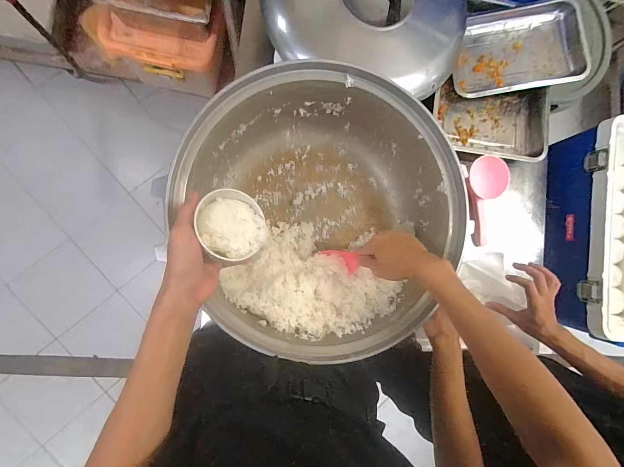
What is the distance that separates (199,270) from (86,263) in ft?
4.312

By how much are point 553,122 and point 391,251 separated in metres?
1.847

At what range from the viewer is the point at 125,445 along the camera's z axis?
32.4 centimetres

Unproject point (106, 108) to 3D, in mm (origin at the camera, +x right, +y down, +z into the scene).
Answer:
(-883, -536, 1331)

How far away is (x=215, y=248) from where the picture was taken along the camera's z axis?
15.28 inches

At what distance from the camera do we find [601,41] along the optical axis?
3.617ft

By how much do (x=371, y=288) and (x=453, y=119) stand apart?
0.466m

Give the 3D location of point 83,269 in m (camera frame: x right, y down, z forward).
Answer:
(-0.996, 0.159, 1.351)

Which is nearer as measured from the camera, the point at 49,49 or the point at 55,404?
the point at 49,49

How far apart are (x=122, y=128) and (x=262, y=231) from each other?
1.353 metres

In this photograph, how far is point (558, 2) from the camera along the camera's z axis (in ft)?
2.364

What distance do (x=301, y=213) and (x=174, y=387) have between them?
1.306 feet

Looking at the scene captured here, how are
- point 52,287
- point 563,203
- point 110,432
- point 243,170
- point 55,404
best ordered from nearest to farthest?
point 110,432 → point 243,170 → point 563,203 → point 52,287 → point 55,404

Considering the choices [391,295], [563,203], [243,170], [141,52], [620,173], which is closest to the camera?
[391,295]

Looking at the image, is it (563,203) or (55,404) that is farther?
(55,404)

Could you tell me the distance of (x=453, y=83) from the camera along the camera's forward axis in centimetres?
73.5

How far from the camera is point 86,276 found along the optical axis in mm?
1353

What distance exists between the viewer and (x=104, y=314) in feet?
4.540

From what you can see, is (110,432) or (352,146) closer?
(110,432)

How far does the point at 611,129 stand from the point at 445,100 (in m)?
0.358

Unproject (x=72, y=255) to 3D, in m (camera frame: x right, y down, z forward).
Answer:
(-1.038, 0.096, 1.345)

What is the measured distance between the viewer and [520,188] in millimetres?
777

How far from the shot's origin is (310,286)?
1.835 feet
